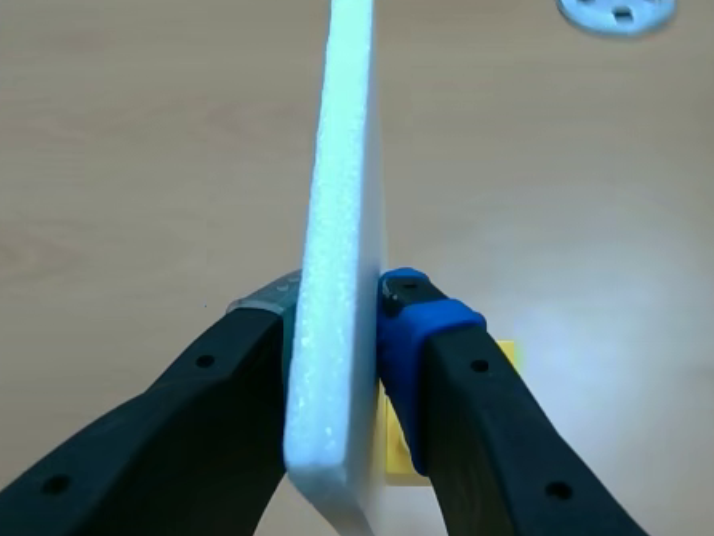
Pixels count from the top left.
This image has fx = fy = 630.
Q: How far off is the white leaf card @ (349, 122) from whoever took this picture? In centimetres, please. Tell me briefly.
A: Approximately 9.7cm.
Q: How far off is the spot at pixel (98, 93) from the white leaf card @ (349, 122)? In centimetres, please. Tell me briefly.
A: Estimated: 37.7cm.
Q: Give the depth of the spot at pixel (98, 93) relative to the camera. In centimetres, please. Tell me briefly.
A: Maybe 42.3cm.
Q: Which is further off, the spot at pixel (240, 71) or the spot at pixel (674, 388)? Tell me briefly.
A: The spot at pixel (240, 71) is farther.
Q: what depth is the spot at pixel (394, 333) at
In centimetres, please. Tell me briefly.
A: About 10.7cm.
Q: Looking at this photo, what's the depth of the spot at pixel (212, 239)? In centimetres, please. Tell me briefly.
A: The depth is 34.4cm.
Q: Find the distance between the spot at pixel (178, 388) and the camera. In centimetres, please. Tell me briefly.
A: About 8.5cm from the camera.
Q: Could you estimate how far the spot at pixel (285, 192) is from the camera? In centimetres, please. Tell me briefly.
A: Maybe 35.6cm.
